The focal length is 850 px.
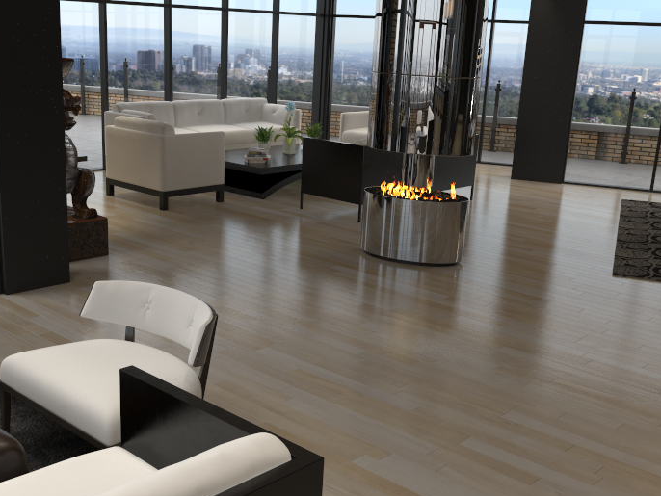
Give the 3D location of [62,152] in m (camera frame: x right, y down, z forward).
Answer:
(-1.82, -0.64, 5.72)

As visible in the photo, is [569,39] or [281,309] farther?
[569,39]

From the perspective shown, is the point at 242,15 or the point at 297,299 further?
the point at 242,15

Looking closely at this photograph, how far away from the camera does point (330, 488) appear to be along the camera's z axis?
340 centimetres

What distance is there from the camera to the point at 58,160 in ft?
18.7

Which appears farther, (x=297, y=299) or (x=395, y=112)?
(x=395, y=112)

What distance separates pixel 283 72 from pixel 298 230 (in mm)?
5514

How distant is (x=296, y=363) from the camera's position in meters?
4.70

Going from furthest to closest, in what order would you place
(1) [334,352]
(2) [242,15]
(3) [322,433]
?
(2) [242,15], (1) [334,352], (3) [322,433]

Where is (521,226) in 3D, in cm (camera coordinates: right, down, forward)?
(190, -21, 859)

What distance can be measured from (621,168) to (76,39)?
6986mm

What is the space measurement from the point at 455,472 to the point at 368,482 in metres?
0.39

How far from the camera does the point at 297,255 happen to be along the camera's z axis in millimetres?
7021

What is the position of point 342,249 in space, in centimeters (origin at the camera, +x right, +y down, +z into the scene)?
(10, 2, 729)

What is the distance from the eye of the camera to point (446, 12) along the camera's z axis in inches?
252

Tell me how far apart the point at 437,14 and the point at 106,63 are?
17.7 ft

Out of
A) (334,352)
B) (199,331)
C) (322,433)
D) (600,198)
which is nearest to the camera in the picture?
(199,331)

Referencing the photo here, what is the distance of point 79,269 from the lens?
20.7ft

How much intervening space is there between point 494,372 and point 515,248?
10.2ft

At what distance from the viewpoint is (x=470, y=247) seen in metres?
7.63

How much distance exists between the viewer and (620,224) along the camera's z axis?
8.82 meters

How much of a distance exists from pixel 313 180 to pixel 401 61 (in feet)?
7.72

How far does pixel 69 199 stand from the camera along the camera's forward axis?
28.8 feet
